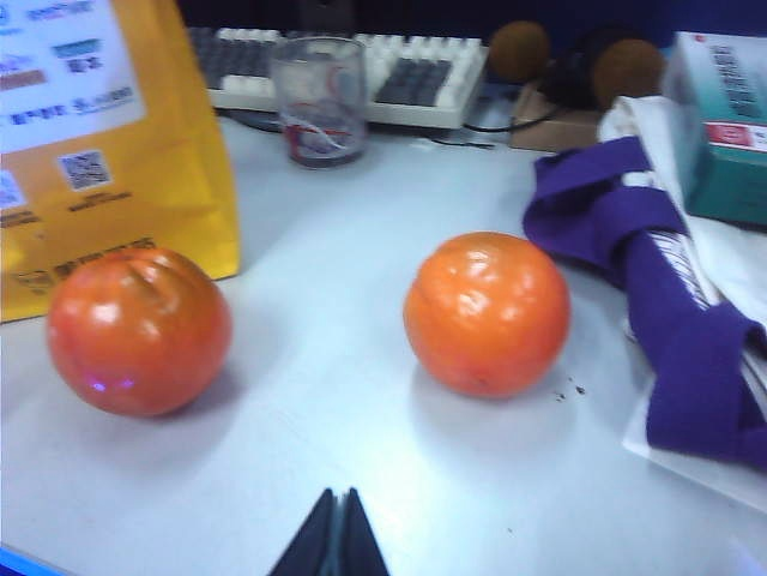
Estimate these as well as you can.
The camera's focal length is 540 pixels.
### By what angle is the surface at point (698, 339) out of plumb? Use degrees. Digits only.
52

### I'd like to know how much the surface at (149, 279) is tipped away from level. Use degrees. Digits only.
23

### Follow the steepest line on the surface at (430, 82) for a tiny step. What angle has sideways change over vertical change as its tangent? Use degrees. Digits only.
77

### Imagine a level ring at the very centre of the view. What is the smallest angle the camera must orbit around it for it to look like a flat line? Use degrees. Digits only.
38

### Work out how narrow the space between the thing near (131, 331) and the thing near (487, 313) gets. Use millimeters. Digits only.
82

